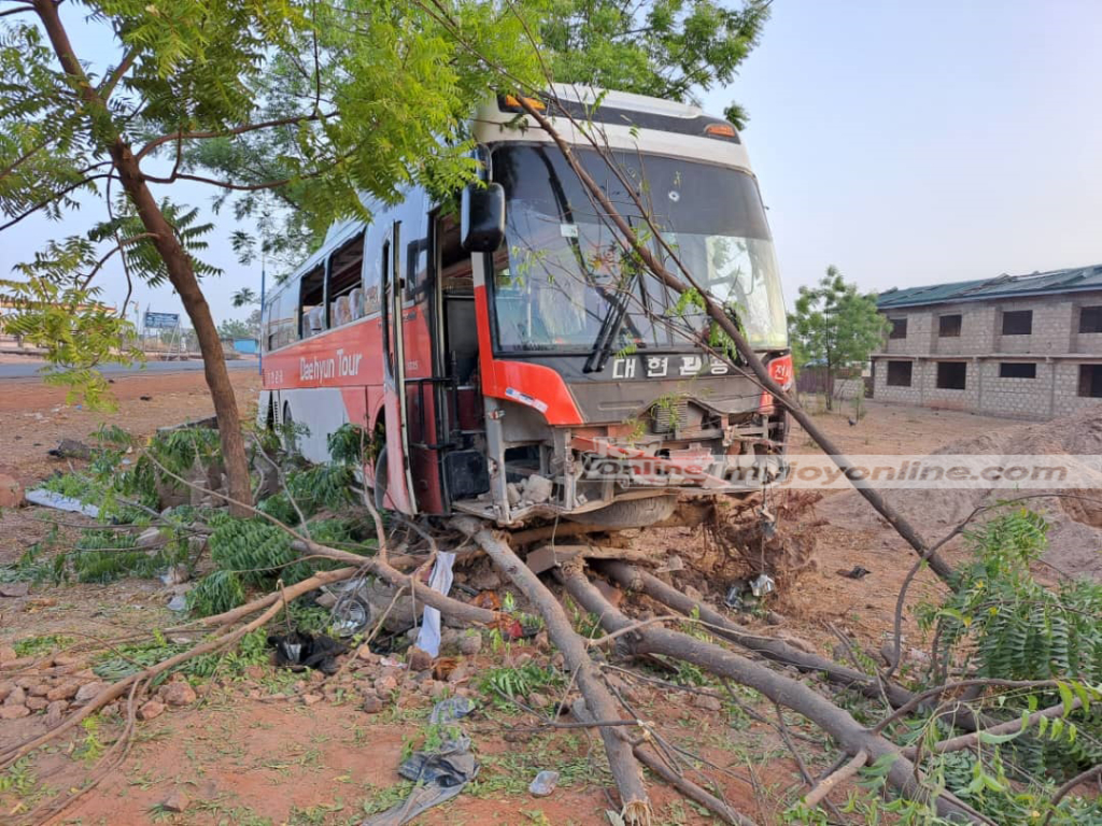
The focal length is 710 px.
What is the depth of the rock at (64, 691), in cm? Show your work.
Edges: (47, 694), (78, 690)
Physical size ≈ 16.5 cm
Size in pixels = √((78 - 47)² + (694 - 690)²) = 31 px
Distance = focal length × physical size / size in pixels = 710 × 16.5 / 31 = 377.9 cm
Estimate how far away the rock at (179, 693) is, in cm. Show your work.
Edges: (158, 695), (196, 695)
Physical size ≈ 20.0 cm
Size in pixels = 196 - 158 = 38 px
Distance = focal length × physical size / size in pixels = 710 × 20.0 / 38 = 373.7 cm
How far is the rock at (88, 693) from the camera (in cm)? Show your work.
Edges: (75, 704), (106, 685)
Physical size ≈ 18.7 cm
Size in pixels = √((106 - 75)² + (704 - 685)²) = 36 px
Distance = focal length × physical size / size in pixels = 710 × 18.7 / 36 = 368.8 cm
